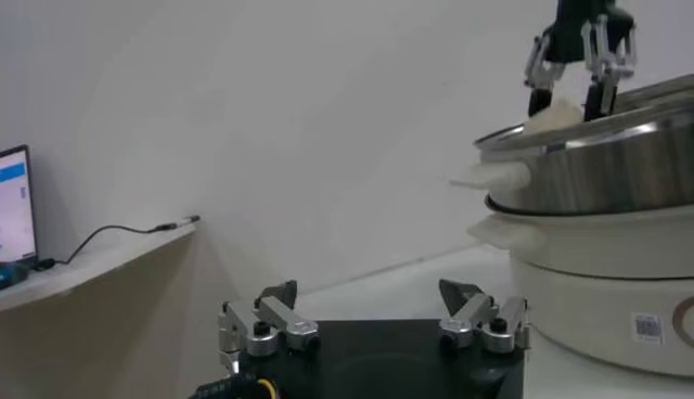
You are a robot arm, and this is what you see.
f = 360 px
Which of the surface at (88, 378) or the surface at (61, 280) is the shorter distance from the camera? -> The surface at (61, 280).
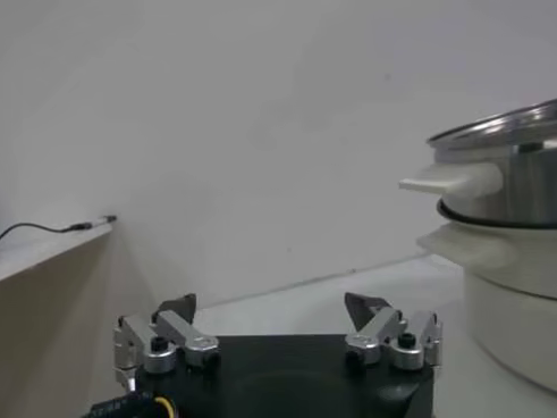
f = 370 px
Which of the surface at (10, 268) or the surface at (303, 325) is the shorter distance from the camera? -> The surface at (10, 268).
